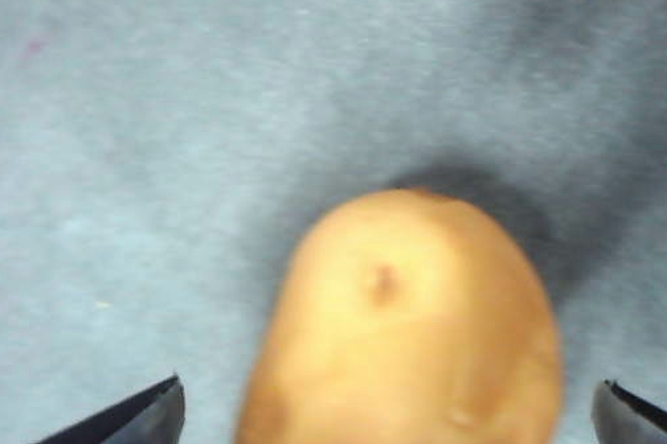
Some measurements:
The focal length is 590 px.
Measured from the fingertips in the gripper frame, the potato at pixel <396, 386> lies 0.0 inches to the left, 0.8 inches up and 1.2 inches back.
